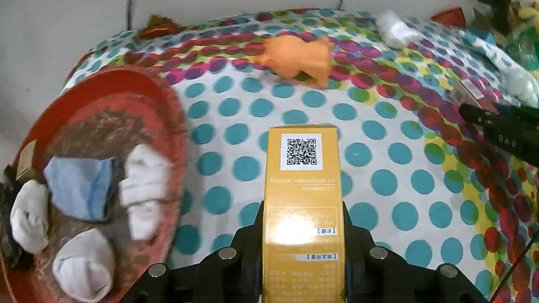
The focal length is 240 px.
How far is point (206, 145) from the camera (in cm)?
20.4
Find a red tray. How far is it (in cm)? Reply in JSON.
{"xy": [121, 107], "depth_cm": 22.8}
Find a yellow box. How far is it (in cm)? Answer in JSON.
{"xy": [303, 250], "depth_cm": 7.8}
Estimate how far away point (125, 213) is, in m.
0.160
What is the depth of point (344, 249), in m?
0.079
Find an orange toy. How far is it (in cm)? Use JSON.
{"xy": [288, 56], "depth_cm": 22.3}
